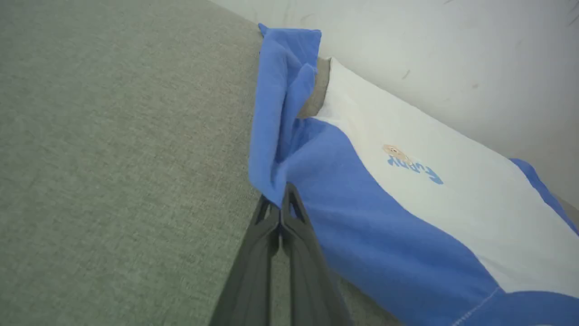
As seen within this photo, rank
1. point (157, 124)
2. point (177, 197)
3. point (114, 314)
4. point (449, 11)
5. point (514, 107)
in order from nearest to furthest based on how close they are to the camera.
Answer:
1. point (114, 314)
2. point (177, 197)
3. point (157, 124)
4. point (449, 11)
5. point (514, 107)

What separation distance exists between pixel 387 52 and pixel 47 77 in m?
0.48

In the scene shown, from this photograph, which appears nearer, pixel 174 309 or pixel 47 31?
pixel 174 309

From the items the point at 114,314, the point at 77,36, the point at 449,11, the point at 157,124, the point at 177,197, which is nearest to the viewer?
the point at 114,314

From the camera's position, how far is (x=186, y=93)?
186mm

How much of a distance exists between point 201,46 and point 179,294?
22.6cm

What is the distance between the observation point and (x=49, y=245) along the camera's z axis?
0.355 feet

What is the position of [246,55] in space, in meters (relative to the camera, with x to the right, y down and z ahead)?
(-0.046, -0.117, 0.253)

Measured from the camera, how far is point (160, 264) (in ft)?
0.39

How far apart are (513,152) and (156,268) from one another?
0.71m

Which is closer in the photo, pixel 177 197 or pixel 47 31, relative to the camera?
pixel 177 197

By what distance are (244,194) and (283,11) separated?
0.41m

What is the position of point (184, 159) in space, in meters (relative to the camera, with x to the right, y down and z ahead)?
(-0.070, 0.001, 0.152)

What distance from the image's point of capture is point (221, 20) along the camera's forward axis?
0.955 feet

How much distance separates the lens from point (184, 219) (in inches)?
5.23

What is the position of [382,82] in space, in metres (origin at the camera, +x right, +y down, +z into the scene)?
(0.204, -0.160, 0.470)

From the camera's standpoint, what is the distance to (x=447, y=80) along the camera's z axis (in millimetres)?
429

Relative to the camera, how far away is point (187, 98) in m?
0.18

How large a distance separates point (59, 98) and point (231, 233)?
0.15 m

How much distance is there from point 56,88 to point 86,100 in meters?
0.02

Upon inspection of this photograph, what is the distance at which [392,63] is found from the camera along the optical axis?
1.437ft

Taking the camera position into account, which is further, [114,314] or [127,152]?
[127,152]

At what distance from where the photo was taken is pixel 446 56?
1.308ft
